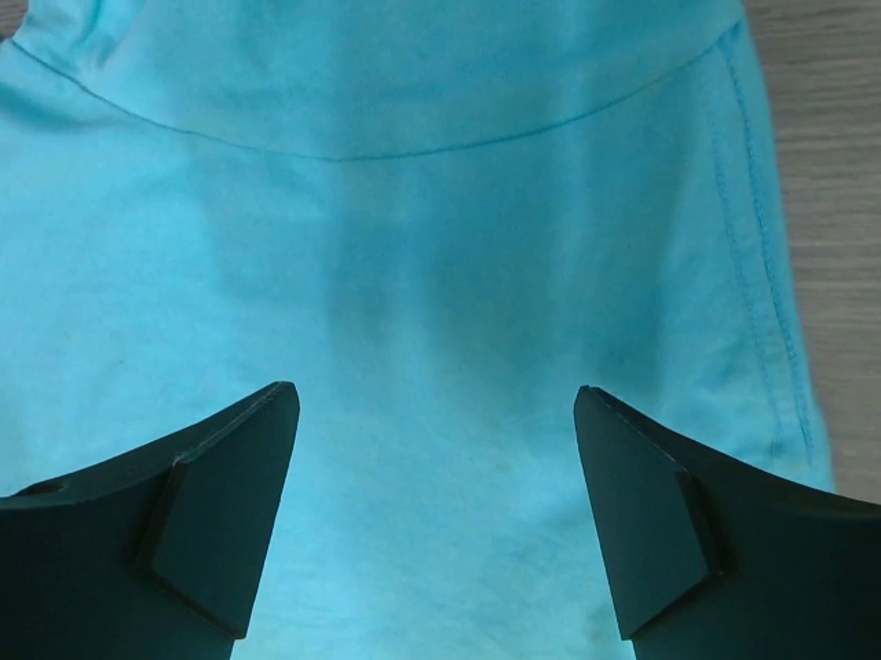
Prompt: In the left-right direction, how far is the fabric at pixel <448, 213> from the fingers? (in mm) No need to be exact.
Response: 4 mm right

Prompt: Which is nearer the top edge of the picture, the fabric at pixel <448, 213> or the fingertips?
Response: the fabric at pixel <448, 213>

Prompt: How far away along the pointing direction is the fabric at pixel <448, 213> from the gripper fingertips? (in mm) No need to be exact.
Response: around 47 mm

